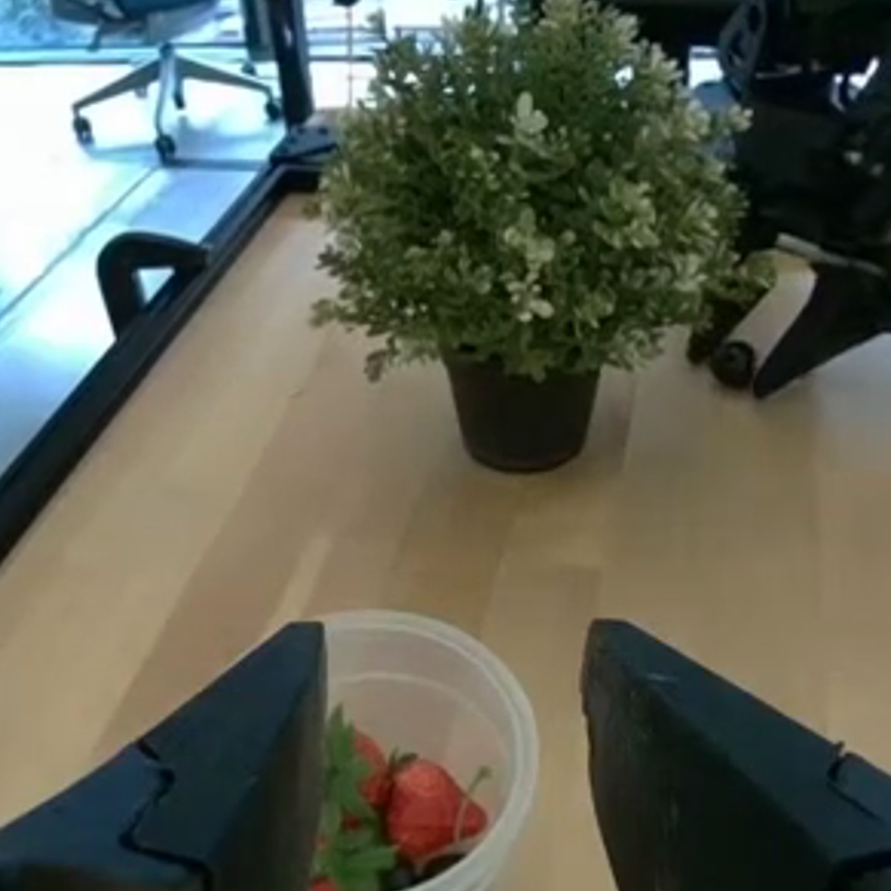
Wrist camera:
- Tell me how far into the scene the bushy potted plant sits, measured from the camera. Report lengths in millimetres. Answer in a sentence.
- Measured from the camera, the bushy potted plant is 371 millimeters away.
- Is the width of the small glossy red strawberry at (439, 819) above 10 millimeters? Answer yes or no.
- Yes
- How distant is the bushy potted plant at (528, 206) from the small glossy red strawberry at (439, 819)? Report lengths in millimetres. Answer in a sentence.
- The distance from the small glossy red strawberry at (439, 819) to the bushy potted plant at (528, 206) is 223 millimeters.
